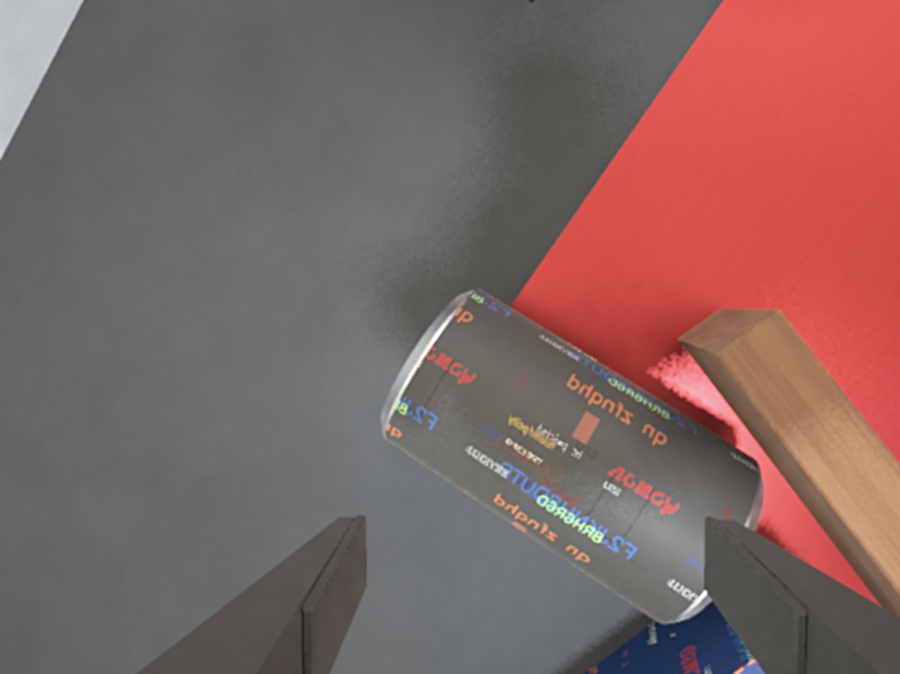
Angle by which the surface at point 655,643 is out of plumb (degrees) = 0
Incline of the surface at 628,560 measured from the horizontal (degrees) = 24
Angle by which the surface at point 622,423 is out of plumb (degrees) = 48
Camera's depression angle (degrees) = 77
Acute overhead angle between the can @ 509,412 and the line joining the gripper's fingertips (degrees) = 31
